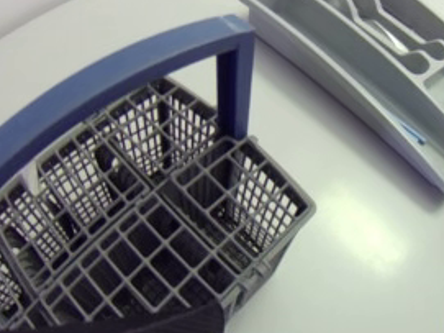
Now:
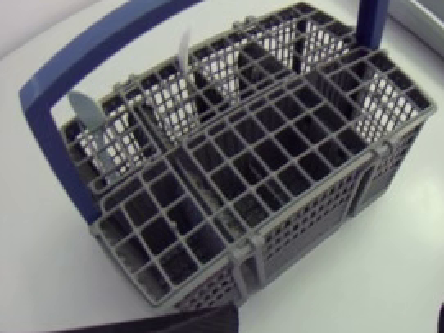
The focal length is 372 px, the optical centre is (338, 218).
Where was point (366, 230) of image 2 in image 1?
[257, 318]
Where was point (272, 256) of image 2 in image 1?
out of view
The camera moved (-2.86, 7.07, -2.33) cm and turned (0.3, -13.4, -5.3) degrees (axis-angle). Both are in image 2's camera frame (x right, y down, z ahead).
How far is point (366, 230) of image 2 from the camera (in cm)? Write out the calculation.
In image 1: (257, 318)
Lens distortion: too large to triangulate
Depth: about 32.6 cm
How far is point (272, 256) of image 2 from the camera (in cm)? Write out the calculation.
In image 1: out of view, so can't triangulate
Depth: about 23.5 cm
